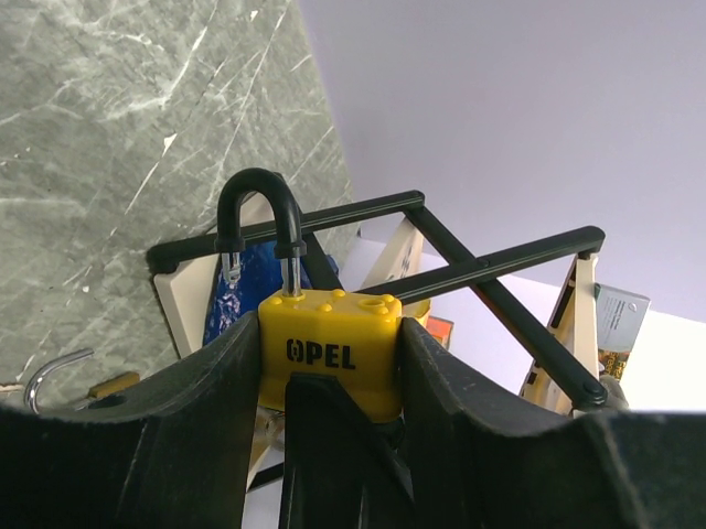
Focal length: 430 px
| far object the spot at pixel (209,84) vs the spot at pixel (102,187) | the spot at pixel (209,84) |
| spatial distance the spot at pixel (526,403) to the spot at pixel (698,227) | 79.8 cm |
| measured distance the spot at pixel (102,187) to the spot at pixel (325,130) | 44.9 cm |
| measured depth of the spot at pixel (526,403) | 7.4 cm |
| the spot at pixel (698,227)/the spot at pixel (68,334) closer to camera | the spot at pixel (68,334) |
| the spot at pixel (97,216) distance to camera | 37.4 cm |
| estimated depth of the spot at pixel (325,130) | 75.1 cm |
